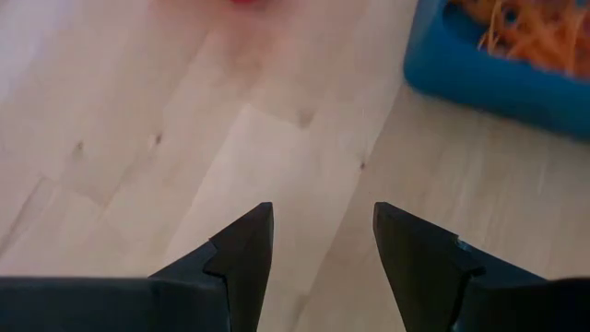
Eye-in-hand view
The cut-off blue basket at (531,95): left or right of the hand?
right
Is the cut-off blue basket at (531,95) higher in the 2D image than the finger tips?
yes
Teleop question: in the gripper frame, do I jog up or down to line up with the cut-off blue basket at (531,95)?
up
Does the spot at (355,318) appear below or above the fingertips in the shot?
below
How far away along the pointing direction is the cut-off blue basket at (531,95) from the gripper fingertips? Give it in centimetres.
8.2
